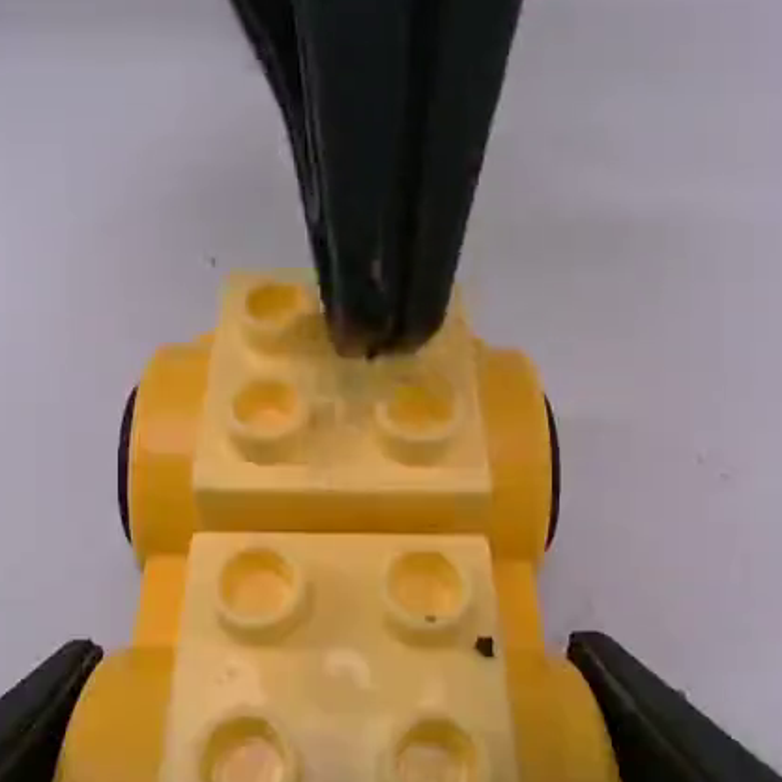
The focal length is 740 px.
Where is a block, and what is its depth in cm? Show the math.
Pixel: (341, 702)
Edges: (171, 692), (506, 692)
Span in pixels = 506 - 171 = 335 px
True span ≈ 3.2 cm
Depth = focal length · true span / span in pixels = 740 · 3.2 / 335 = 7.1 cm
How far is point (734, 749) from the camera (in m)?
0.064
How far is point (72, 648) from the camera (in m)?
0.088
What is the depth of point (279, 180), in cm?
18.0
